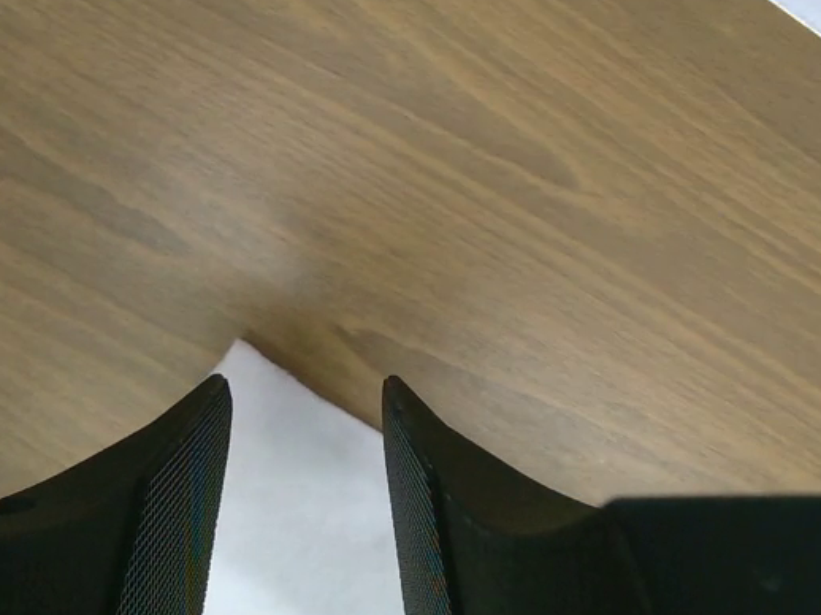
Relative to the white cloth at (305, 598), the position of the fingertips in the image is higher.
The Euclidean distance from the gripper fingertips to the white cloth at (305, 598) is 3 inches.
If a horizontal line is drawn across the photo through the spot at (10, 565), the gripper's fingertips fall above it.
